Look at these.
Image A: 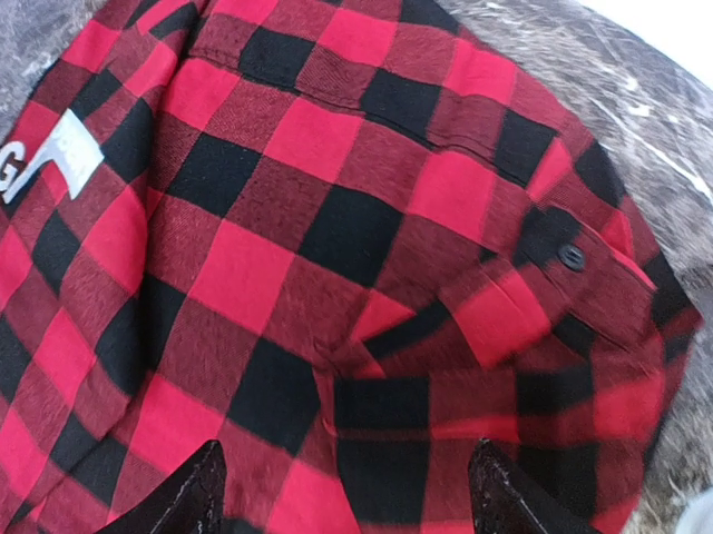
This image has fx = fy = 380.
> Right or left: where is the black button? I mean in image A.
right
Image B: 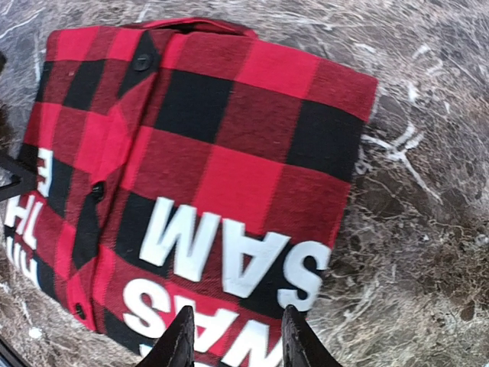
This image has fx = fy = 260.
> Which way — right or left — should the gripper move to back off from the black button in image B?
right
